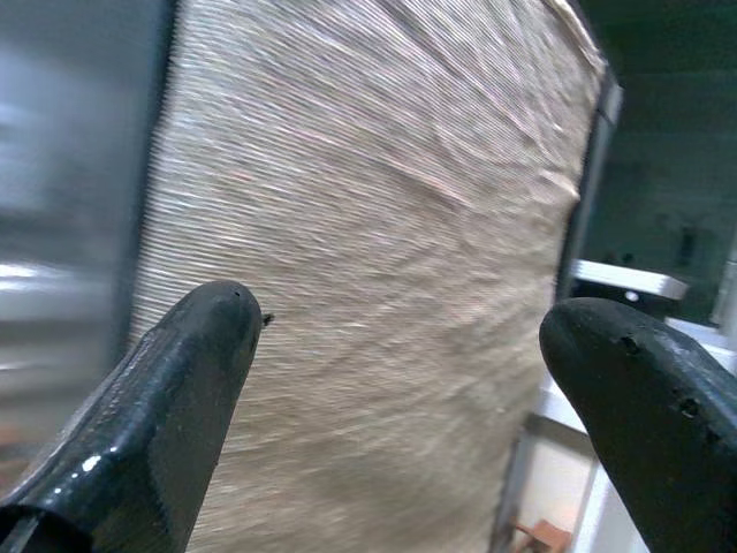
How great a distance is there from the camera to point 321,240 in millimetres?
171

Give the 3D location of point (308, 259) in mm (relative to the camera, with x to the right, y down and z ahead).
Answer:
(-21, -3, 169)

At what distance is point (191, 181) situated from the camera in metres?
0.144

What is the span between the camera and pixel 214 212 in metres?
0.146

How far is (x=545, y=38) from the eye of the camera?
27.2cm

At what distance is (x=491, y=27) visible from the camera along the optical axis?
223mm

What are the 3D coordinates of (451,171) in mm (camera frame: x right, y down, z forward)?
(41, -46, 222)

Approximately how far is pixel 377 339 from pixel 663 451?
14.2cm

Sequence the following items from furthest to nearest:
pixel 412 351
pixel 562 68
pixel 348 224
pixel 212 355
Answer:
1. pixel 562 68
2. pixel 412 351
3. pixel 348 224
4. pixel 212 355

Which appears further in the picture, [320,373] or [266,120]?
[320,373]

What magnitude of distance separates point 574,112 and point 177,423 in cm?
34.6

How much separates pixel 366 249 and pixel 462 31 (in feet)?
0.352

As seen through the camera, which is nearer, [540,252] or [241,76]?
[241,76]

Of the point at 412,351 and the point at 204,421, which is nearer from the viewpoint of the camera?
the point at 204,421

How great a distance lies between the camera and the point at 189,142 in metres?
0.143

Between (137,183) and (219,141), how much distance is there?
3.2 cm

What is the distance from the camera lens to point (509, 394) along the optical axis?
343mm

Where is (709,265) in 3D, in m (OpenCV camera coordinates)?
(0.648, -0.005, 0.870)

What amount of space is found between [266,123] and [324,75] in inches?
1.10

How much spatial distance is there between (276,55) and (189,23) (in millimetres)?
27

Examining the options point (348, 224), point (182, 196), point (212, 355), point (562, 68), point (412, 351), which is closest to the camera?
point (212, 355)

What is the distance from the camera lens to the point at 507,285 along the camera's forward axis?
298 millimetres

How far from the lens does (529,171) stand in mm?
292
